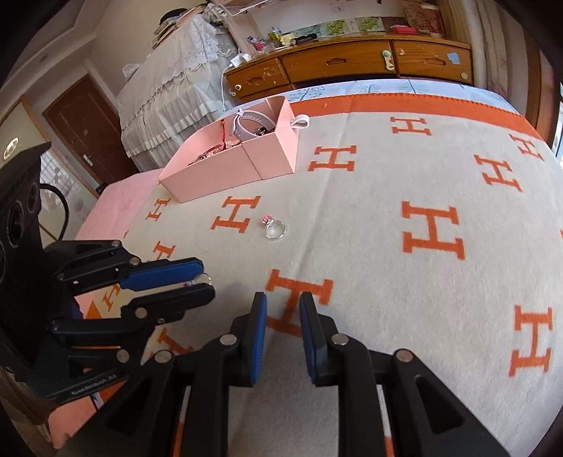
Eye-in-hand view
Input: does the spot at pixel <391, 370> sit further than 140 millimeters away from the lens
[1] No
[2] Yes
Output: [1]
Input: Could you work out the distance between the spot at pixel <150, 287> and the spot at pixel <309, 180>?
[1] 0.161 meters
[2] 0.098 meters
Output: [1]
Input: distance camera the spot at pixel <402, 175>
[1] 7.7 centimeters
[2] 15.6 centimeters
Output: [2]
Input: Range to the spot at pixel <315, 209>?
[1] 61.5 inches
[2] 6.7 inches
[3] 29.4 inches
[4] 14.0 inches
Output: [2]
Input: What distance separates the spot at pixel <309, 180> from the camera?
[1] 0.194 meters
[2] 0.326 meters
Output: [1]
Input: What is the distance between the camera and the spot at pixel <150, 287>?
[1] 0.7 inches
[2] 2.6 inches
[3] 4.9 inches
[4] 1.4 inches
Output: [3]
